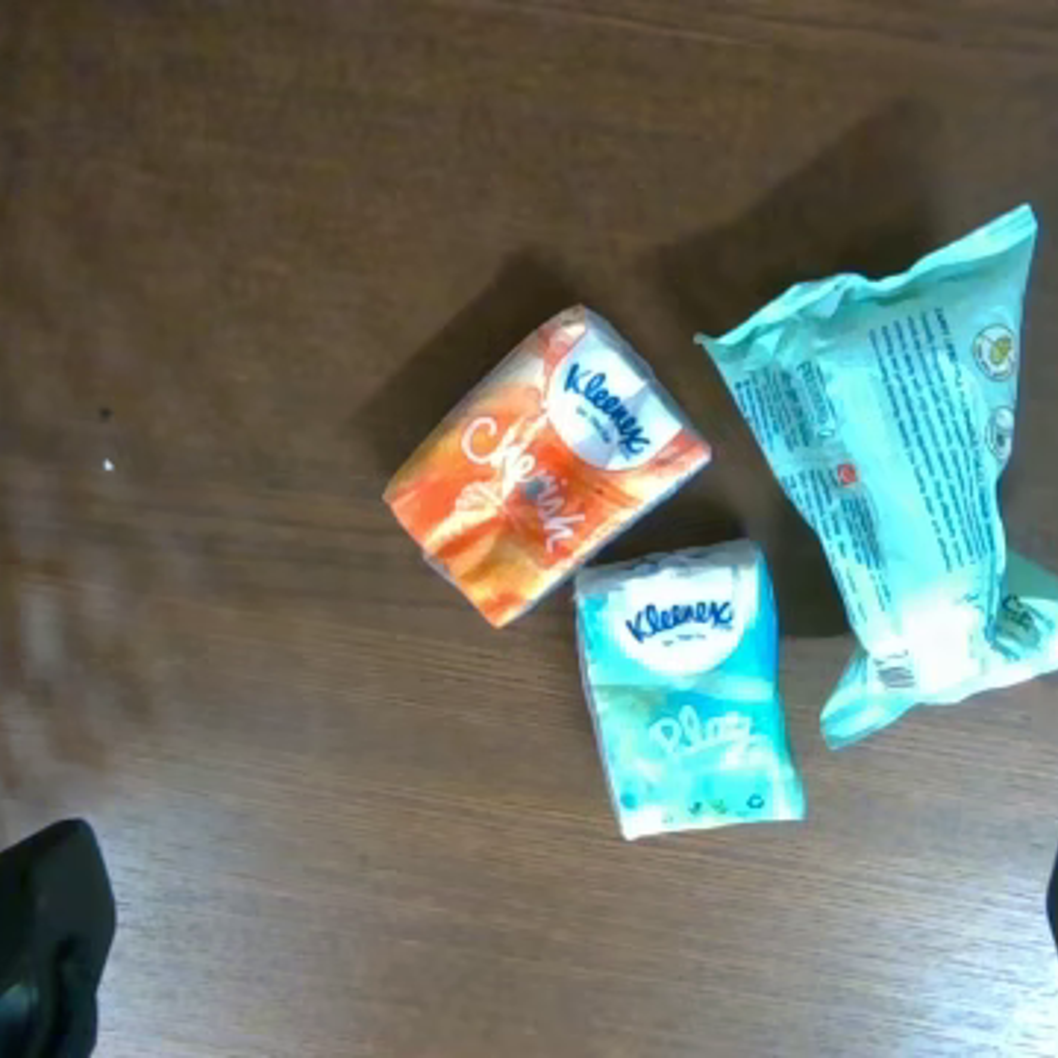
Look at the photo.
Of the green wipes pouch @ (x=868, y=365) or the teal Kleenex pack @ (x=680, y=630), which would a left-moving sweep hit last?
The teal Kleenex pack.
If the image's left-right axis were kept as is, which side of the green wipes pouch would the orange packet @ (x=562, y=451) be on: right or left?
Left.
